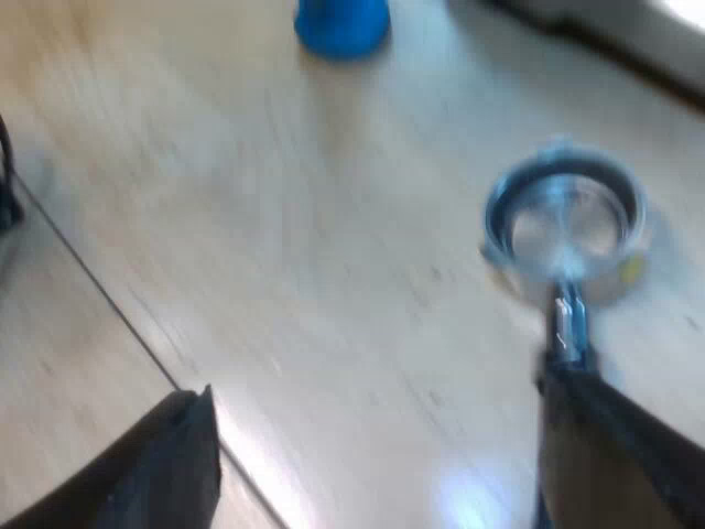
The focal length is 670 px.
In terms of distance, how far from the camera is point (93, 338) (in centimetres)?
32.6

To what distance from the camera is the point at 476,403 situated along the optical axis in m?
0.278

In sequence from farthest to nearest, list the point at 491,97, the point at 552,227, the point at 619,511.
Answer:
the point at 491,97 > the point at 552,227 > the point at 619,511

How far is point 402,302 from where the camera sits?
30.0cm

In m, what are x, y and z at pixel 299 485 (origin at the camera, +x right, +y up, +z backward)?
(-0.026, -0.087, -0.281)

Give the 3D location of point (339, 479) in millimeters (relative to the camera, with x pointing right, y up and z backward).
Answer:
(-9, -84, -278)

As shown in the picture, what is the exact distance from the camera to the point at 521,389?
27.6 cm

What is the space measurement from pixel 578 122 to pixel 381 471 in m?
0.181

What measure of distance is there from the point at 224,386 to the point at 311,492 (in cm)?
6.2

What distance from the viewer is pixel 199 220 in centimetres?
33.8

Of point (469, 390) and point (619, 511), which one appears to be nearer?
point (619, 511)

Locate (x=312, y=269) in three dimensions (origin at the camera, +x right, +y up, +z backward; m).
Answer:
(-0.023, 0.003, -0.315)

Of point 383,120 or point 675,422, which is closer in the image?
point 675,422

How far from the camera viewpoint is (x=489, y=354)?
0.931 ft

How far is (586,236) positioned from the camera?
0.293 meters

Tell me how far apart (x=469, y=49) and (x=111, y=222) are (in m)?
0.203

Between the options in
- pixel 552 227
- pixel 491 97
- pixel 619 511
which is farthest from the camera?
pixel 491 97

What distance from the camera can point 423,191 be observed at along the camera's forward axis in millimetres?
318

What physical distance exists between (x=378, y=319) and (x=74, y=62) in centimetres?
24.8

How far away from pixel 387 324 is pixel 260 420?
0.069 meters

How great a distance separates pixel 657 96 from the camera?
31.1cm

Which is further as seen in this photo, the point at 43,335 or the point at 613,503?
the point at 43,335

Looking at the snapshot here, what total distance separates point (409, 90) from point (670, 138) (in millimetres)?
124
